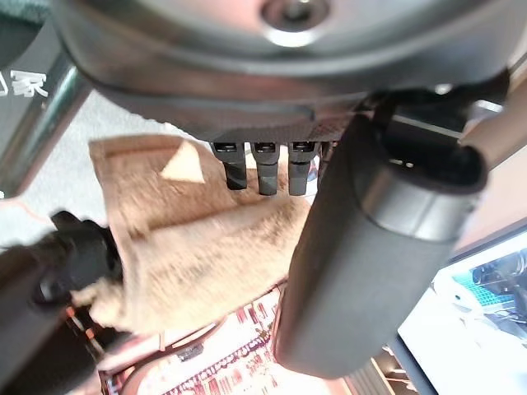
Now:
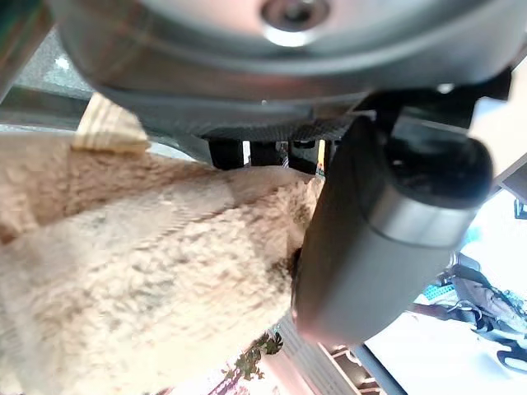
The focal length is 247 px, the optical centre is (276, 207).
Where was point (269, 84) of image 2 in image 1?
on the gripper
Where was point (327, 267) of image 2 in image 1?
on the gripper
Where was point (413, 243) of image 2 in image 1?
on the gripper
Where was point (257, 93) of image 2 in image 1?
on the gripper
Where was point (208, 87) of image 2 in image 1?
on the gripper
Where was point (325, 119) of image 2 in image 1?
on the gripper
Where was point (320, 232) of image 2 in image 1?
on the gripper
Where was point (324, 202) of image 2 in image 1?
on the gripper
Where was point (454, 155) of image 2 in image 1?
on the gripper
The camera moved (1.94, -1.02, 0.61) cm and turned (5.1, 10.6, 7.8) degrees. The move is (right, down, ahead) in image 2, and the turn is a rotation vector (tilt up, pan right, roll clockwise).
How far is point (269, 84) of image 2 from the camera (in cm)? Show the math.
Same point in image 1: it moves with the camera, so can't triangulate
Estimated depth: about 5.0 cm
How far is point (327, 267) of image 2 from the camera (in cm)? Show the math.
Same point in image 1: it moves with the camera, so can't triangulate
Estimated depth: about 6.8 cm
